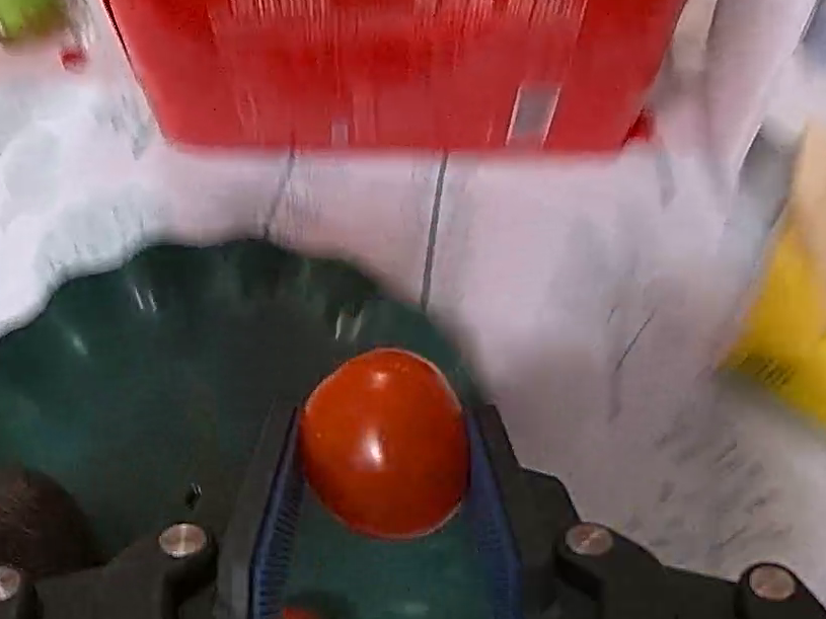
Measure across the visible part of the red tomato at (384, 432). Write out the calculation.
Actual size ≈ 3.6 cm
Edges: (384, 347), (384, 538)
Apparent size = 538 - 347 = 191 px
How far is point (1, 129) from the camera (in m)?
0.373
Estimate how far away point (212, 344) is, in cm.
26.5
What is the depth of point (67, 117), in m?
0.377
